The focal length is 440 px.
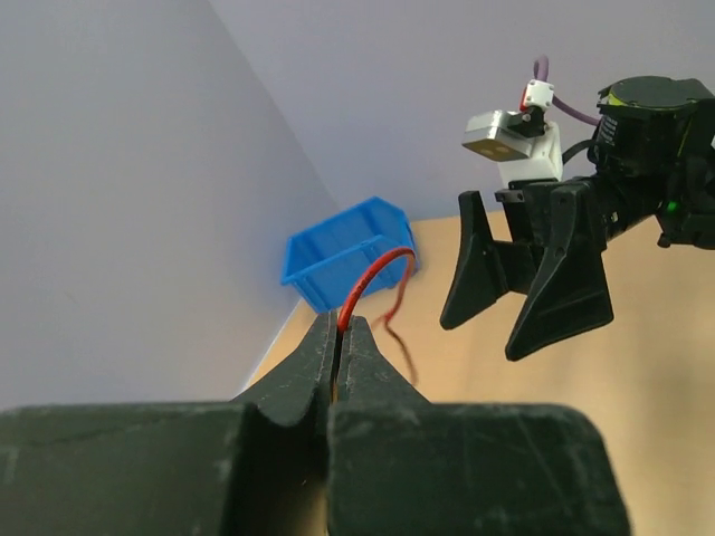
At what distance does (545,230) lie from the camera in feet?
1.09

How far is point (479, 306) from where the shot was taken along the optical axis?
0.39 metres

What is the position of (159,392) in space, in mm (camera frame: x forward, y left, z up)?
(685, 318, -186)

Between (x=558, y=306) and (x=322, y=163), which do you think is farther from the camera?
(x=322, y=163)

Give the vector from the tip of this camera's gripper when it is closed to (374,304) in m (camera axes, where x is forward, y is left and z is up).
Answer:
(0.653, -0.032, -0.039)

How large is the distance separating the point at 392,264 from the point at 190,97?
1.484ft

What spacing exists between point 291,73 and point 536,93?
641 mm

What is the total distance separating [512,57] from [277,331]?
636 millimetres

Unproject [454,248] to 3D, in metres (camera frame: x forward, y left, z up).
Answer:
(0.811, -0.173, 0.048)

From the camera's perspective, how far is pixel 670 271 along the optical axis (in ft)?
1.86

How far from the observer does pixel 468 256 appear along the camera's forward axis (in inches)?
14.79

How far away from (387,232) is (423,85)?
28.6cm

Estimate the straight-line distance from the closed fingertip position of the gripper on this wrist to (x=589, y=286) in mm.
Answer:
226

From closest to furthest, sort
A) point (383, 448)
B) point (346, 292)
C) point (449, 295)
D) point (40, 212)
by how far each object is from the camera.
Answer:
point (383, 448) < point (449, 295) < point (40, 212) < point (346, 292)

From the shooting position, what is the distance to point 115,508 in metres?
0.03

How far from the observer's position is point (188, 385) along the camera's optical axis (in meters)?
0.72

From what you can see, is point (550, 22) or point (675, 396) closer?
point (675, 396)

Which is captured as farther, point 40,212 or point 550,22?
point 550,22

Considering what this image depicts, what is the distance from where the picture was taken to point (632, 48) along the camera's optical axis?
0.59 m

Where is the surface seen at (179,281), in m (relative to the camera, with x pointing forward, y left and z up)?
(0.718, 0.299, -0.013)

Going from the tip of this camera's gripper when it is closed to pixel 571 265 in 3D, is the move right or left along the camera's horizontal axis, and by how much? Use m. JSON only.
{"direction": "right", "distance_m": 0.148}

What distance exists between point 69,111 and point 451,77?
572 mm

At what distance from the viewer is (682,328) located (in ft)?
1.66

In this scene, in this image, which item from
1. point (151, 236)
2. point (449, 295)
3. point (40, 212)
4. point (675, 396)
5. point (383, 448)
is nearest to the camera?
point (383, 448)

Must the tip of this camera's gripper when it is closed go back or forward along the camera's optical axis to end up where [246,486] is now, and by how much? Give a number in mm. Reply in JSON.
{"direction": "back", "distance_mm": 109}

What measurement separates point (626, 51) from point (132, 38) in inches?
28.51

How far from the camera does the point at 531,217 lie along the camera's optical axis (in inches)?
13.38
